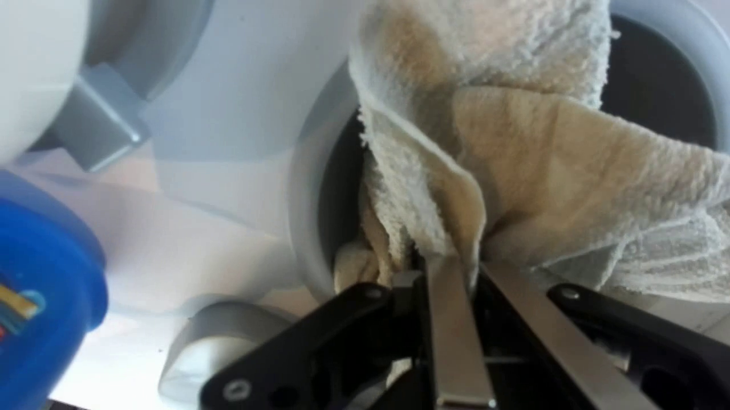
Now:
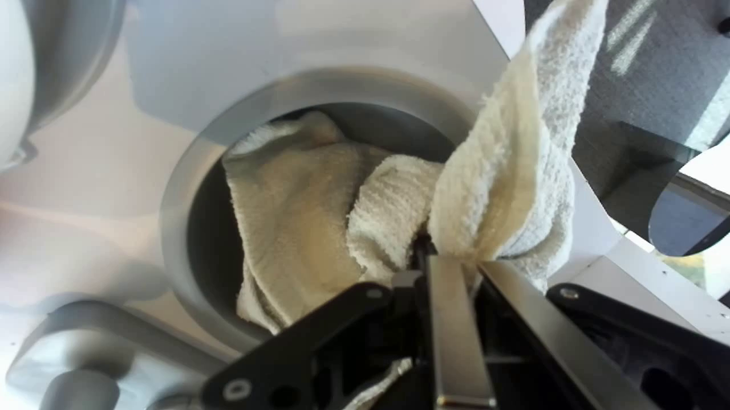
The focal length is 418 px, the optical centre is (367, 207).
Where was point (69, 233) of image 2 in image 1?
[197, 227]
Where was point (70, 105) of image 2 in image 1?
[178, 68]
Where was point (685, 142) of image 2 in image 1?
out of view
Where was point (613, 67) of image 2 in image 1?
out of view
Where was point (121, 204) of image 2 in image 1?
[249, 188]
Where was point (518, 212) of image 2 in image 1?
moved
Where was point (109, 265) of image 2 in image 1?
[244, 261]
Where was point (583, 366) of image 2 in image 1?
on the gripper
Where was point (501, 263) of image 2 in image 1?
moved
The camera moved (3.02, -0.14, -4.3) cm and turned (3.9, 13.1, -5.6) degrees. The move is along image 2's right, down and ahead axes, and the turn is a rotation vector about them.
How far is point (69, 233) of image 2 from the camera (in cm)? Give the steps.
Same point in image 1: (197, 227)
Lens distortion: small
Corrected for the turn = (197, 227) rotated by (-3.9, -13.1, 5.6) degrees = (68, 236)
Shift in y = 236 − 233 = 3 px, too small to triangulate
Estimated depth ≈ 17.0 cm
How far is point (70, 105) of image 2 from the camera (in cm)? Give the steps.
Same point in image 1: (178, 68)
Lens distortion: small
Corrected for the turn = (178, 68) rotated by (-3.9, -13.1, 5.6) degrees = (70, 57)
Shift in y = 57 − 105 = -48 px
Pixels from centre = 57 − 207 = -150 px
Depth = (focal length × move down − pixels from centre × move ahead) ÷ shift = (418 × (-0.14) − (-150) × (-4.3)) ÷ (-48) = (-58.52 − 645) ÷ (-48) = -703.52 ÷ (-48) = 14.7 cm
